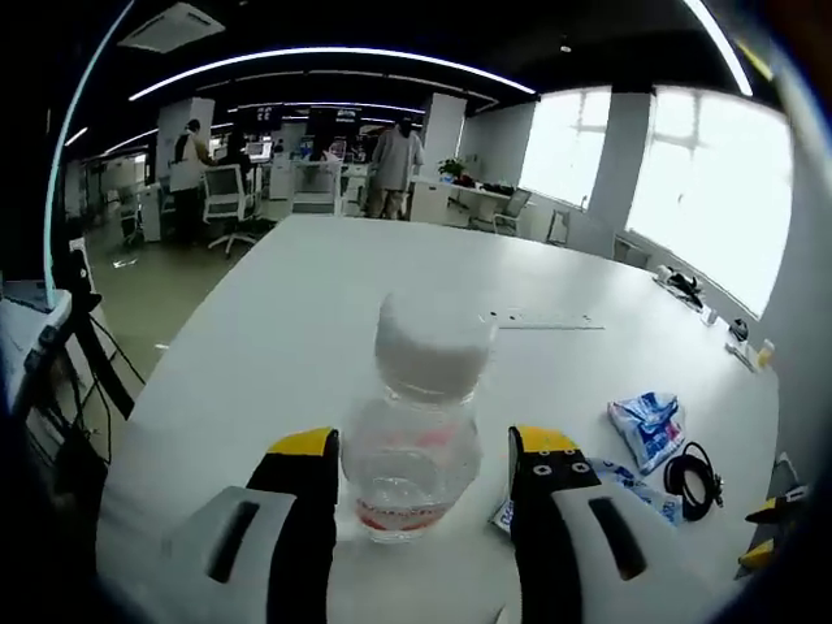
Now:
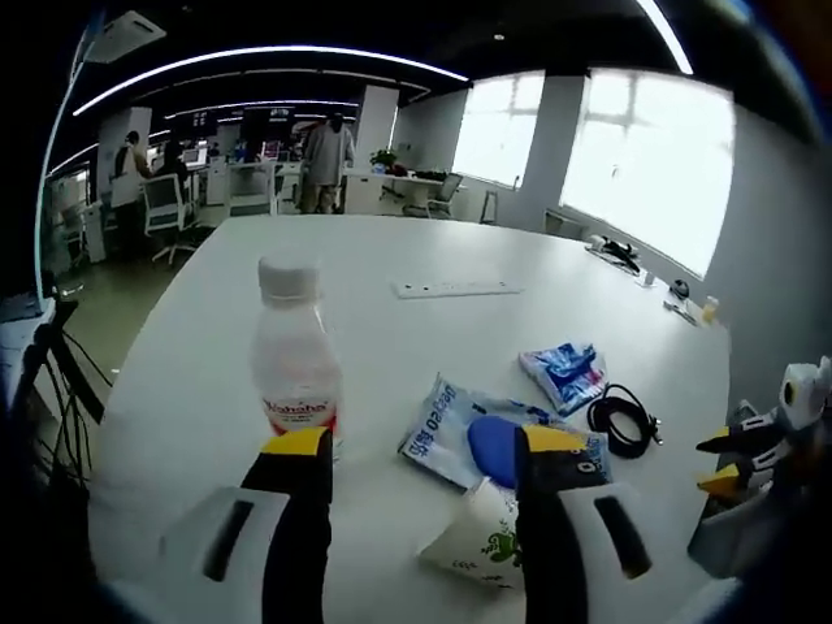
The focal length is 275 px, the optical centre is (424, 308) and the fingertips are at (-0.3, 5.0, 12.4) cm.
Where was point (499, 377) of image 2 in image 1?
[586, 430]
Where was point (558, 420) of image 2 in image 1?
[640, 482]
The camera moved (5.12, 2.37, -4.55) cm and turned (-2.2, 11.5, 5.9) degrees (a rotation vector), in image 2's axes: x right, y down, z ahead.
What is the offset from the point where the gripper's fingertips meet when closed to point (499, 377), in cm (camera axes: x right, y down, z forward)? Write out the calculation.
Same point in image 1: (586, 430)
Lens distortion: too large to triangulate
Depth ≈ 33.2 cm
Right of the camera ≈ 9.6 cm
Down from the camera ≈ 8.8 cm
Offset = (right, down, depth) - fingertips = (9.6, 8.8, 33.2) - (-0.3, 5.0, 12.4) = (9.9, 3.8, 20.8) cm
Would closing now pinch that exact spot? no
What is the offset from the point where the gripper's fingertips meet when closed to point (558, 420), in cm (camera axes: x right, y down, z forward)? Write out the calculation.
Same point in image 1: (640, 482)
Lens distortion: too large to triangulate
Depth ≈ 26.8 cm
Right of the camera ≈ 15.3 cm
Down from the camera ≈ 12.8 cm
Offset = (right, down, depth) - fingertips = (15.3, 12.8, 26.8) - (-0.3, 5.0, 12.4) = (15.6, 7.8, 14.4) cm
Would closing now pinch that exact spot? no
